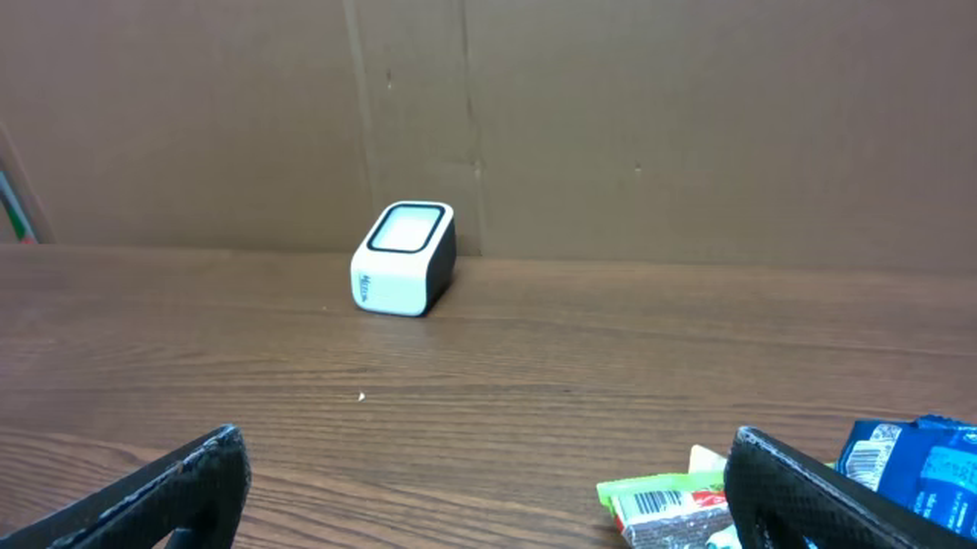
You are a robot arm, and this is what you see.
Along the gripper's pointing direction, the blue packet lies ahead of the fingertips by 77 mm.
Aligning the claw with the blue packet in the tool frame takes 170 mm right and 78 mm down.
